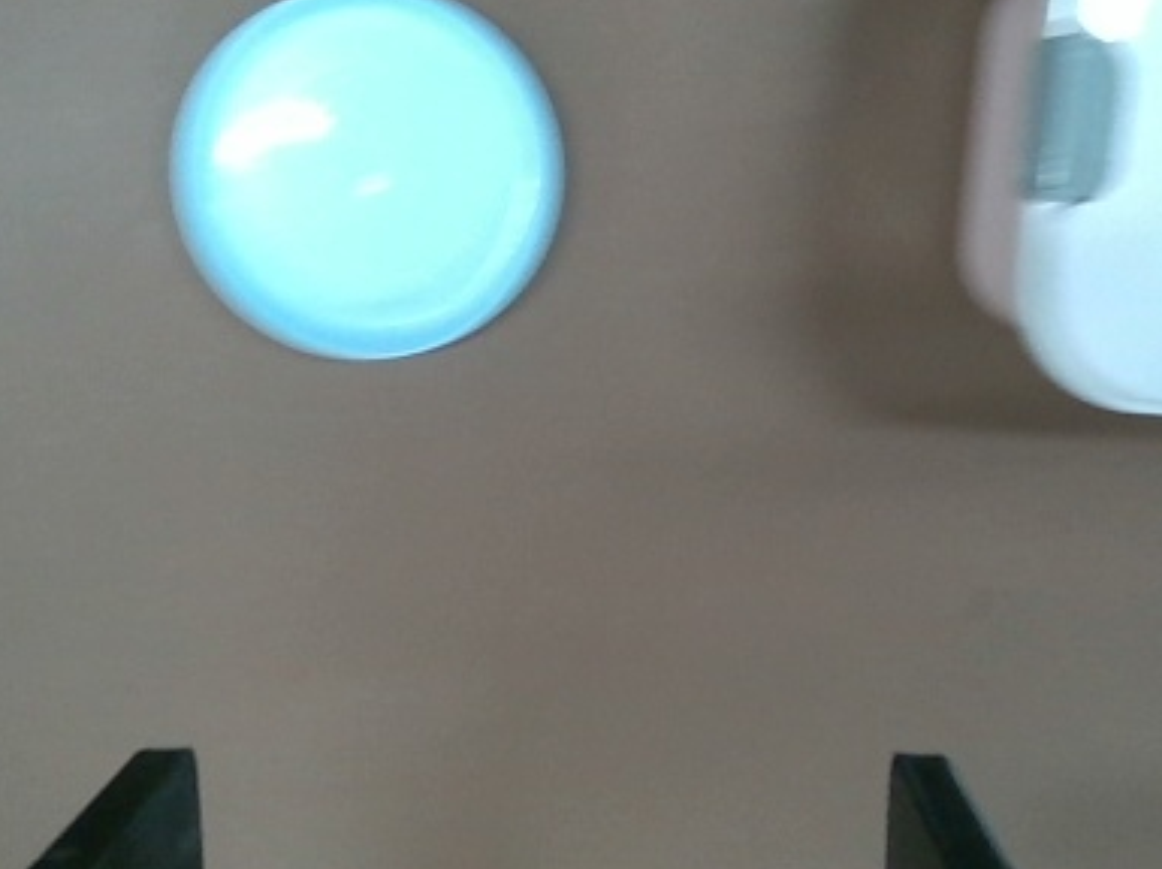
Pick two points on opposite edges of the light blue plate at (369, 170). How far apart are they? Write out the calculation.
Actual size ≈ 19.4 cm
Edges: (173, 170), (562, 170)
Size in the image = 562 − 173 = 389 px
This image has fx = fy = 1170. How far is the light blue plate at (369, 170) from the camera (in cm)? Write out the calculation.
Depth = focal length × actual size / size in the image = 1170 × 19.4 / 389 = 58.3 cm
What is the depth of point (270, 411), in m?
0.619
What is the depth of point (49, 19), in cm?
57.7
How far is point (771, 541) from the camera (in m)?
0.656
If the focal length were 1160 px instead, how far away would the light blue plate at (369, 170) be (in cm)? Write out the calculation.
Depth = focal length × actual size / size in the image = 1160 × 19.4 / 389 = 57.9 cm
